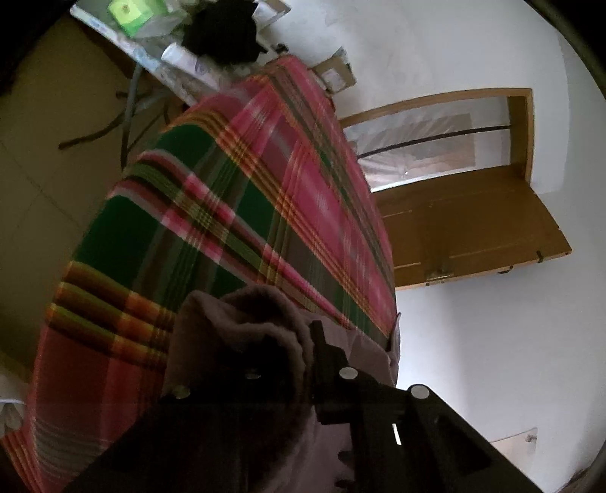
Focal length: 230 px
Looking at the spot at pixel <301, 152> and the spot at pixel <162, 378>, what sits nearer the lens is the spot at pixel <162, 378>.
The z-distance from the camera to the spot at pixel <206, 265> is 5 inches.
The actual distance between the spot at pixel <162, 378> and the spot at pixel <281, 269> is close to 5 inches.
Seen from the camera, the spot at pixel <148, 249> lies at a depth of 4 inches.
